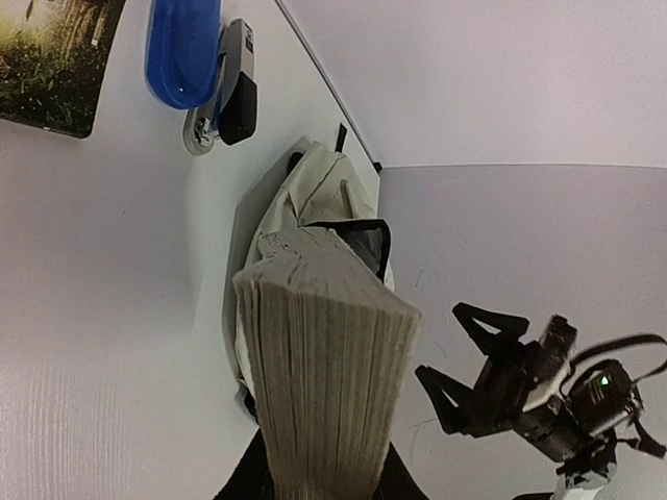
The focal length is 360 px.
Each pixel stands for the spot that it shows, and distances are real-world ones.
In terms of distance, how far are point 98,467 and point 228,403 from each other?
170 millimetres

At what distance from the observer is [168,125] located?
27.5 cm

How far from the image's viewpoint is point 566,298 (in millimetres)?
667

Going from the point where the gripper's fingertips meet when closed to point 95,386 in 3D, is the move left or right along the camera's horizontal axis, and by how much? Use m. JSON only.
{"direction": "left", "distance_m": 0.166}

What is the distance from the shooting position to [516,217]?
2.531 feet

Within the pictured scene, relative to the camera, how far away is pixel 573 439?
0.252 meters

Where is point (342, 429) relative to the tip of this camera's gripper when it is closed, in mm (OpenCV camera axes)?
(3, -19, -36)

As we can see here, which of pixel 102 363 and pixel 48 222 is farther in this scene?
pixel 102 363

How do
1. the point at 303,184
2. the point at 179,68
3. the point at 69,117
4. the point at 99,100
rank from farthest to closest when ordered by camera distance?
the point at 303,184
the point at 179,68
the point at 99,100
the point at 69,117

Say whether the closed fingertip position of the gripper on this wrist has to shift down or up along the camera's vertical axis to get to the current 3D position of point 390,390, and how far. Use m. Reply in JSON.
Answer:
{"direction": "up", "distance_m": 0.027}

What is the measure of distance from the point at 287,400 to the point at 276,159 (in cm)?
41.2

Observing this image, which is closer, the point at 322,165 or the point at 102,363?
the point at 102,363

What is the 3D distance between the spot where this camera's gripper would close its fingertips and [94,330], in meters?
0.202

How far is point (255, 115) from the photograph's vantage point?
299 mm

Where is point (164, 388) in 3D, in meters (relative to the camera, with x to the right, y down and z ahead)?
(-0.139, 0.125, 0.269)

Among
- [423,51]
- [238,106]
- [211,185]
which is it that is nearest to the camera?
[238,106]

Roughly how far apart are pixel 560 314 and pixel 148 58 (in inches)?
33.51

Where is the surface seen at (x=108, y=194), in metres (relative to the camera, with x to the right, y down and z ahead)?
(-0.157, -0.036, 0.225)

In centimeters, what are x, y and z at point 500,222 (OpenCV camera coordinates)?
(42.5, -5.1, 78.4)

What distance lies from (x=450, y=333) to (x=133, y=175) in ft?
2.340

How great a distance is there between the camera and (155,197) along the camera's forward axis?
268 millimetres

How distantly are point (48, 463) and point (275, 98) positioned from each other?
0.457m

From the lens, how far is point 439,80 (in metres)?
0.595

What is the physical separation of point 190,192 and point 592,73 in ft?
2.230

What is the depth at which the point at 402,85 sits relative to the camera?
0.628 m

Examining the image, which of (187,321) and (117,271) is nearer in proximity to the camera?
(117,271)

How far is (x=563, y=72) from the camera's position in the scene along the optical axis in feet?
1.599
